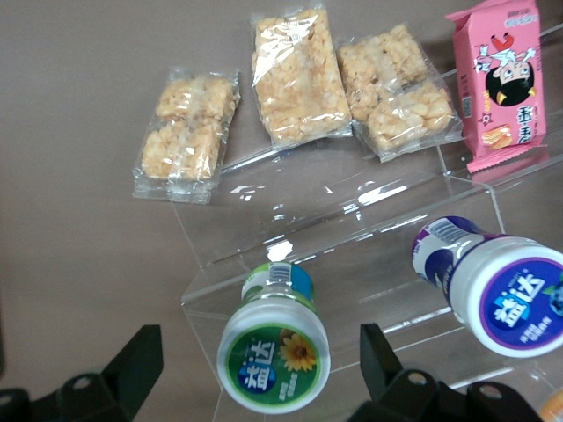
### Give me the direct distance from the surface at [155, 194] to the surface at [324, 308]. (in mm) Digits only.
192

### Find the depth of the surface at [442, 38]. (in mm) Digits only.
294

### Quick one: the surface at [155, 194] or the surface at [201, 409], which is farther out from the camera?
surface at [201, 409]

